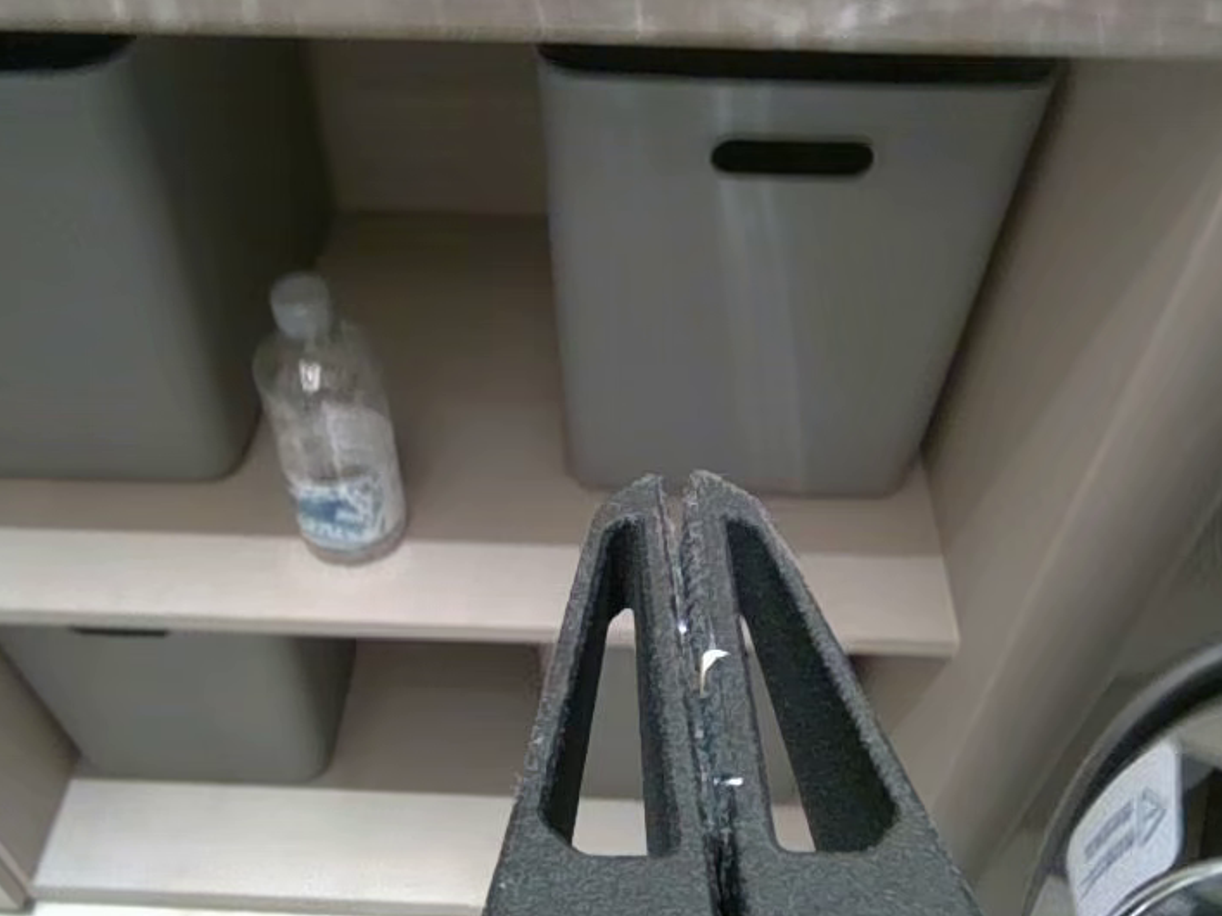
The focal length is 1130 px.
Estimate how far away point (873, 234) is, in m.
0.593
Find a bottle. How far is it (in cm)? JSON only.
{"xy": [322, 388], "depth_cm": 63.2}
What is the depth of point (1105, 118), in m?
0.498
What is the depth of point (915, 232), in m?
0.591
